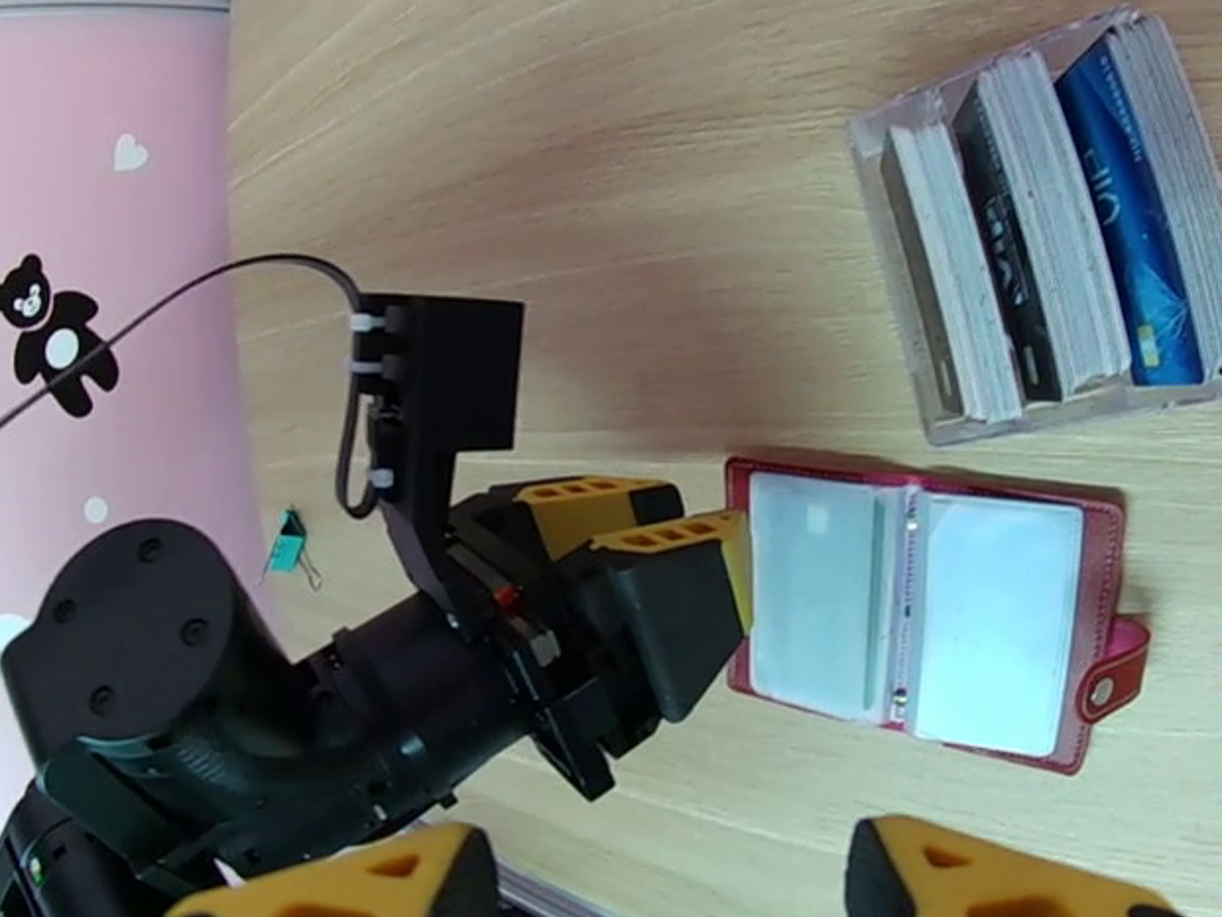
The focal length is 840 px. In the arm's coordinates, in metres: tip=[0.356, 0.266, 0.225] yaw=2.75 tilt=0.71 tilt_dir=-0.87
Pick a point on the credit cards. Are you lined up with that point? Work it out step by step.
Credit cards: pixel (1067, 294)
Spot straight below the gripper: (1052, 508)
Offset right in the image ≈ 0.011 m
Offset up in the image ≈ 0.070 m
Image right, in the arm's axes = (cos(yaw), sin(yaw)) = (cos(2.75), sin(2.75)) = (-0.924, 0.382)
Image up, in the arm's axes = (-sin(yaw), cos(yaw)) = (-0.382, -0.924)
Move = offset right · image right + offset up · image up = 0.011 · (-0.924, 0.382) + 0.070 · (-0.382, -0.924) = (-0.037, -0.060) m
Target = tip + move = (0.356, 0.266) + (-0.037, -0.060) = (0.319, 0.206) m
Length of the move = √((-0.037)² + (-0.060)²) = 0.070 m
Lined up (within 0.02 m)? 0.070 ≥ 0.02, so no
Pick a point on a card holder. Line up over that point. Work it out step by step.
Card holder: pixel (925, 611)
Spot straight below the gripper: (1052, 508)
Offset right in the image ≈ -0.044 m
Offset up in the image ≈ -0.044 m
Image right, in the arm's axes = (cos(yaw), sin(yaw)) = (cos(2.75), sin(2.75)) = (-0.924, 0.382)
Image up, in the arm's axes = (-sin(yaw), cos(yaw)) = (-0.382, -0.924)
Move = offset right · image right + offset up · image up = -0.044 · (-0.924, 0.382) + (-0.044) · (-0.382, -0.924) = (0.057, 0.024) m
Target = tip + move = (0.356, 0.266) + (0.057, 0.024) = (0.413, 0.290) m
Length of the move = √(0.057² + 0.024²) = 0.062 m
Lined up to begin with (within 0.02 m)? 0.062 ≥ 0.02, so no
